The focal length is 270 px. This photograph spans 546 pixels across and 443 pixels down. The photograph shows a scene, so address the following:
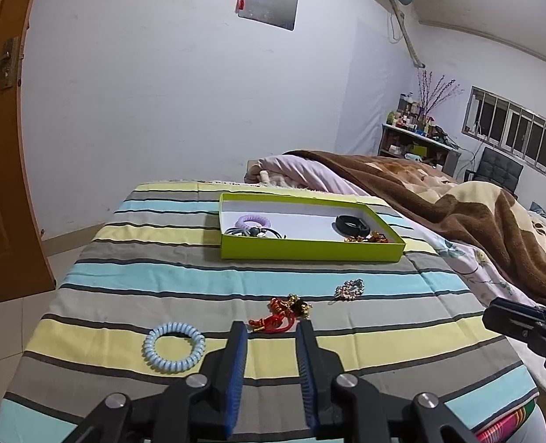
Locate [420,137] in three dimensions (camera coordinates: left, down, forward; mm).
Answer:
(-1345, -814, 2145)

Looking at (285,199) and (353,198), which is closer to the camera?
(285,199)

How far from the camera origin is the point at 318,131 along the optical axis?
1879mm

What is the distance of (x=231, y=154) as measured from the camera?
153.1cm

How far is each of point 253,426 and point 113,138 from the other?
1303 millimetres

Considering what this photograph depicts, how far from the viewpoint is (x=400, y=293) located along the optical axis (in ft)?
1.062

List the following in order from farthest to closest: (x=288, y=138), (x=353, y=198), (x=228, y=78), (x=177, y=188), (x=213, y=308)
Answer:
(x=288, y=138) > (x=228, y=78) > (x=353, y=198) > (x=177, y=188) > (x=213, y=308)

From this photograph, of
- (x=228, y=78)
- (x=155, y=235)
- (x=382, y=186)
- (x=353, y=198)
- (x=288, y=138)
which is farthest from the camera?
(x=288, y=138)

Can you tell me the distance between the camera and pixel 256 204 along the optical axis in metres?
0.470

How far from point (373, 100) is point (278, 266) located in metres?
2.306

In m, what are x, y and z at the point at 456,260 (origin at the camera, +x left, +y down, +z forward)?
(-0.441, 0.077, 0.538)

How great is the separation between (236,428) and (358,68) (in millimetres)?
2299

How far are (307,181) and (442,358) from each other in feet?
2.132

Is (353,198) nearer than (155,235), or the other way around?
(155,235)

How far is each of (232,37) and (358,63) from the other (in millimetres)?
1102

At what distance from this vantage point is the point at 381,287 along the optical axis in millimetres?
330

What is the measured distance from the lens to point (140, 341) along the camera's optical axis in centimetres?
20.2

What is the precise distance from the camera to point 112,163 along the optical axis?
1123mm

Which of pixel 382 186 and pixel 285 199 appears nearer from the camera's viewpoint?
pixel 285 199

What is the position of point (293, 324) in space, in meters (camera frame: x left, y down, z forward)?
(-0.020, 0.101, 0.253)

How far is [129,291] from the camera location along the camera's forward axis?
0.257 m

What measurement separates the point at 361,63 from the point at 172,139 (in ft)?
5.186

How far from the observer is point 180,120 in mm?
1254
